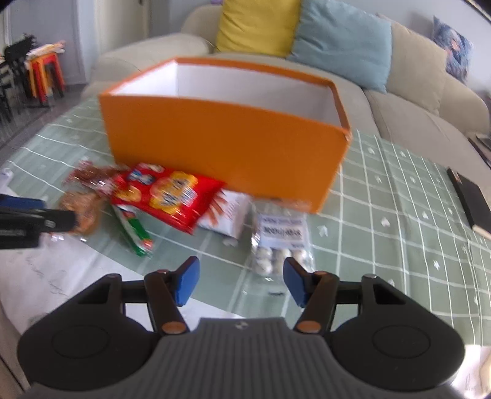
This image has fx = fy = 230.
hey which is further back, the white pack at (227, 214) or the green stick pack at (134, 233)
the white pack
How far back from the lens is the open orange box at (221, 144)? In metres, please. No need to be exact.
0.23 m
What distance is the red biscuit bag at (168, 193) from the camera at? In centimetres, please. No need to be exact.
23 cm
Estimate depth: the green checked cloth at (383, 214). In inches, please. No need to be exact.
11 in
